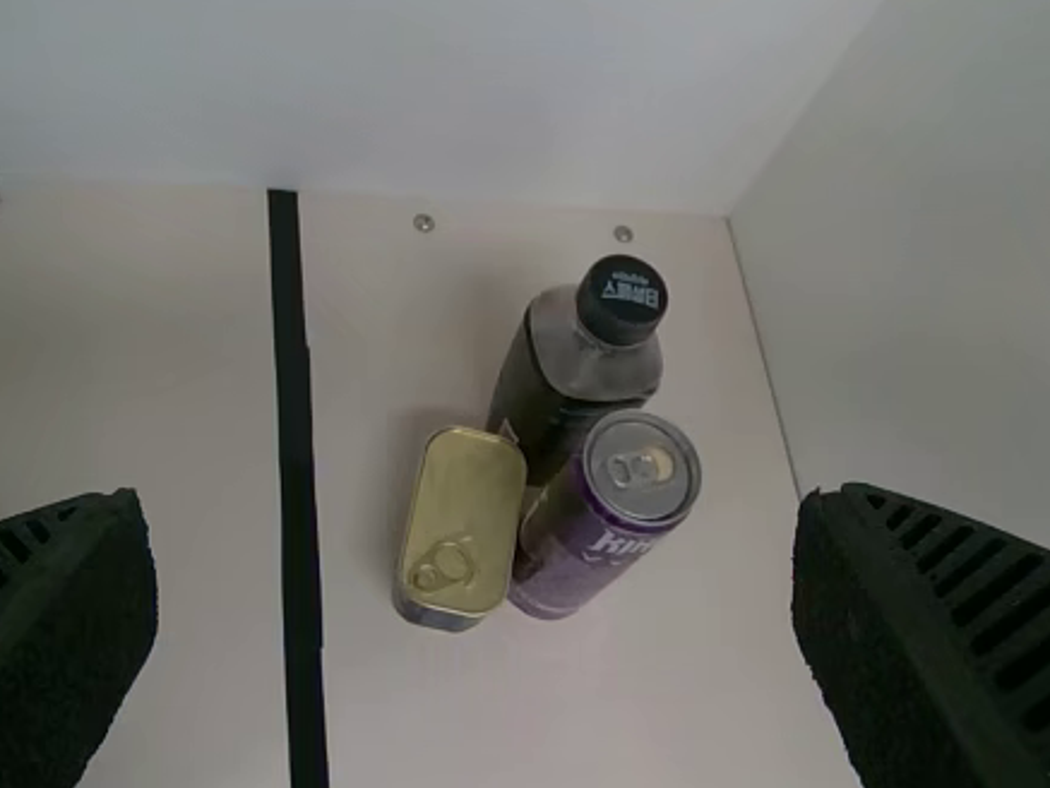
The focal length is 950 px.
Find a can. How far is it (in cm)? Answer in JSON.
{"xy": [628, 488], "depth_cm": 40.0}
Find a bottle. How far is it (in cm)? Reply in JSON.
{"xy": [585, 359], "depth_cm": 44.6}
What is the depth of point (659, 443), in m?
0.41
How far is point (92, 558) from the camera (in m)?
0.10
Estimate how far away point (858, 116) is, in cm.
54.9
